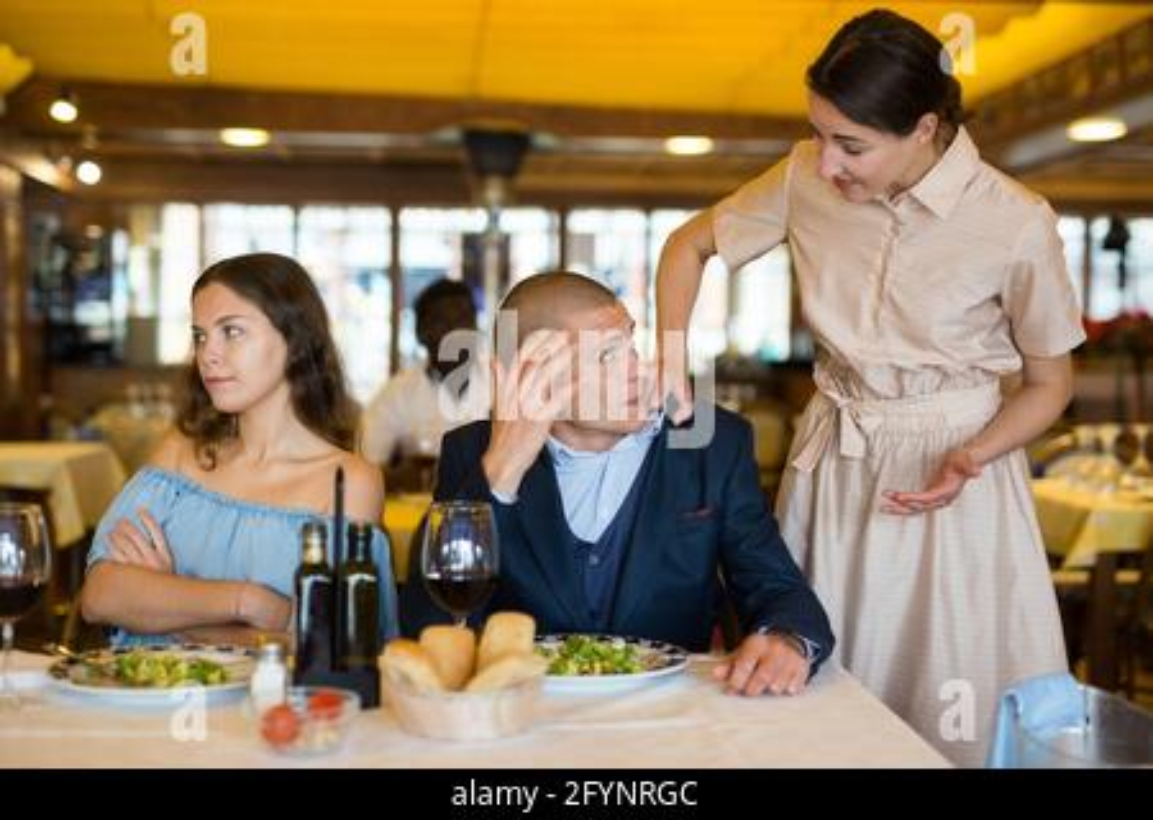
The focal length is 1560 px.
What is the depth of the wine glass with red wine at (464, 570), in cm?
190.0
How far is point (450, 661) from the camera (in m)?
1.727
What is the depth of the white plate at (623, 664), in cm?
191.1
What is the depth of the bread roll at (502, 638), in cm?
173.3
